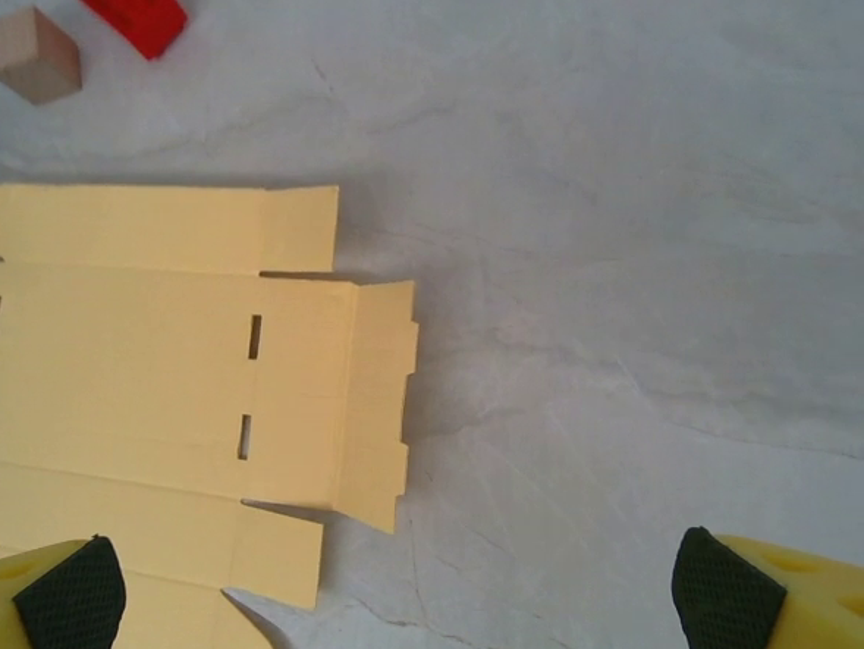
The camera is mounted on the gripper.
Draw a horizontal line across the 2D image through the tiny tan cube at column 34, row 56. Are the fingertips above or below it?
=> The fingertips appear below the tiny tan cube at column 34, row 56 in the 2D image.
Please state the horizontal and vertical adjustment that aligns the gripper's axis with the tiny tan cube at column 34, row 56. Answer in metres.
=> Aligning the claw with the tiny tan cube at column 34, row 56 in gripper coordinates takes 0.177 m to the left and 0.079 m up.
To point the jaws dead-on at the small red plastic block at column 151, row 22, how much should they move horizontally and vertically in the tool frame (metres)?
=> It's 0.120 m to the left and 0.094 m up in the gripper's frame.
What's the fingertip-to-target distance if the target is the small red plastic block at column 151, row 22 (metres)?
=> I estimate 0.300 m.
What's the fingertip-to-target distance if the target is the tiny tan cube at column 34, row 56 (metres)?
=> I estimate 0.316 m.
